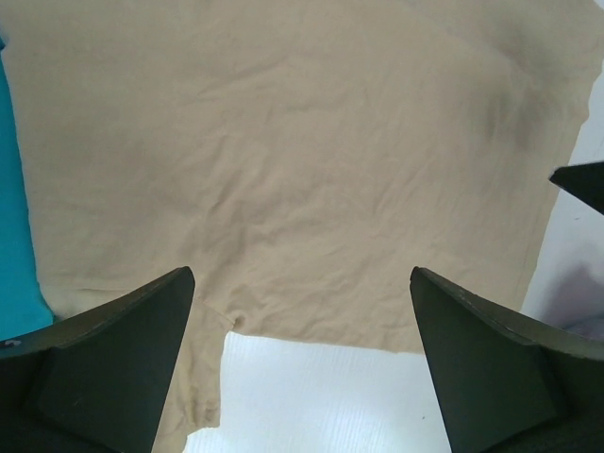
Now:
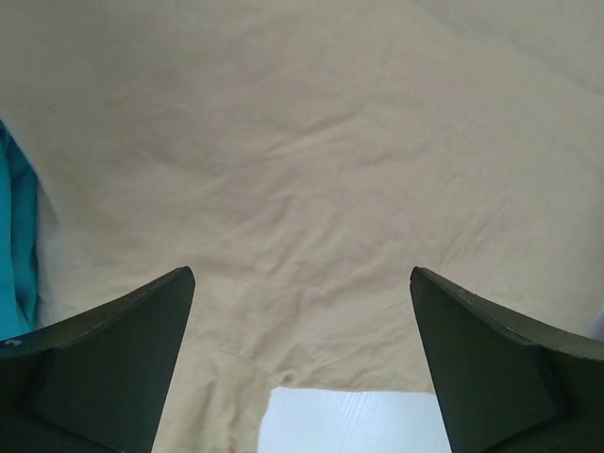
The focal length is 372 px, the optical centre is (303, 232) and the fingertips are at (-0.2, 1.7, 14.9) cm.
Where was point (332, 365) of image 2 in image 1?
[283, 313]
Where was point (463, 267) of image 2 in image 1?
[398, 215]
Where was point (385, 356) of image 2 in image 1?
[334, 306]
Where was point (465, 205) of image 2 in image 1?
[393, 155]
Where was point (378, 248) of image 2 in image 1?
[314, 191]
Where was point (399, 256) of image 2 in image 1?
[335, 200]
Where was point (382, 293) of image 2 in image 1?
[323, 235]
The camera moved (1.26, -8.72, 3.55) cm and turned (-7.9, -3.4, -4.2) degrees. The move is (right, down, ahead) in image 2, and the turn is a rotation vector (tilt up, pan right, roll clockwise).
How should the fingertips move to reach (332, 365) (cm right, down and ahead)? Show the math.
Match in image 1: (283, 313)
Lens distortion: small
Without the rotation = (283, 313) rotated by (7.9, 3.4, 4.2) degrees = (301, 260)
Parallax in y = 260 - 365 = -105 px
Pixels from centre = 260 - 232 = 28 px
Depth = (focal length · move down - pixels from centre · move ahead) / parallax = (372 · (-8.72) - 28 · 3.55) / (-105) = (-3243.84 - 99.4) / (-105) = -3343.24 / (-105) = 31.8 cm
Right of the camera = (x - centre x) · depth / focal length = (332 - 303) · 31.8 / 372 = 2.5 cm
Down from the camera = (y - centre y) · depth / focal length = (365 - 232) · 31.8 / 372 = 11.4 cm
From the fingertips = (right, down, depth) - fingertips = (2.5, 11.4, 31.8) - (-0.2, 1.7, 14.9) = (2.7, 9.7, 16.9) cm
Is that point where the fingertips would close? no
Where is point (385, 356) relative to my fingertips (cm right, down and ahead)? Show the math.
Match in image 1: (334, 306)
Lens distortion: small
Without the rotation = (334, 306) rotated by (7.9, 3.4, 4.2) degrees = (352, 257)
Parallax in y = 257 - 356 = -99 px
Pixels from centre = 257 - 232 = 25 px
Depth = (focal length · move down - pixels from centre · move ahead) / parallax = (372 · (-8.72) - 25 · 3.55) / (-99) = (-3243.84 - 88.75) / (-99) = -3332.59 / (-99) = 33.7 cm
Right of the camera = (x - centre x) · depth / focal length = (385 - 303) · 33.7 / 372 = 7.4 cm
Down from the camera = (y - centre y) · depth / focal length = (356 - 232) · 33.7 / 372 = 11.2 cm
From the fingertips = (right, down, depth) - fingertips = (7.4, 11.2, 33.7) - (-0.2, 1.7, 14.9) = (7.6, 9.5, 18.8) cm
Is that point where the fingertips would close? no
